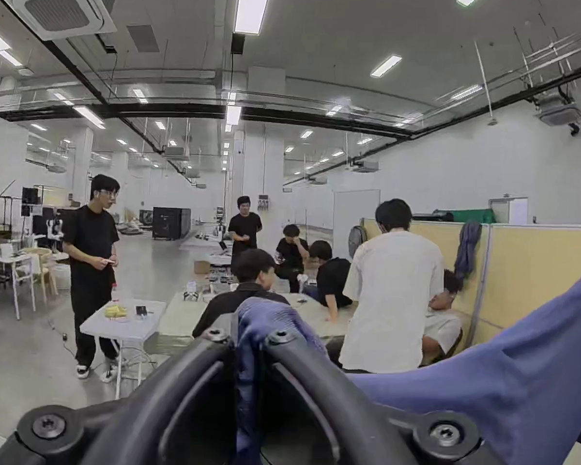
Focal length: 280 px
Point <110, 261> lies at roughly 69.1 inches from the camera.
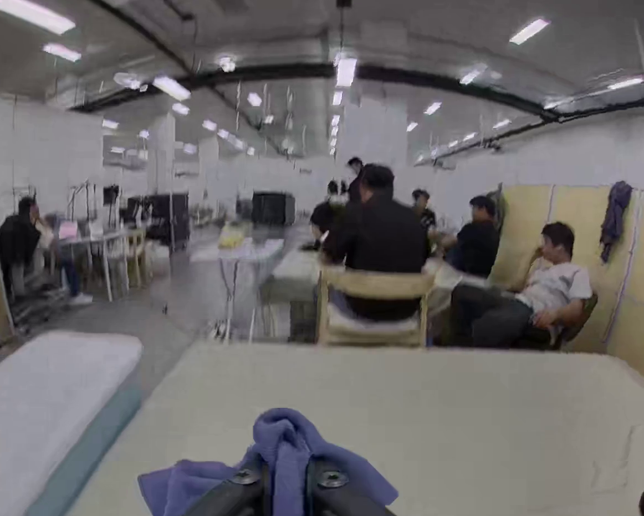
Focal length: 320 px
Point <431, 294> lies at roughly 82.2 inches from the camera.
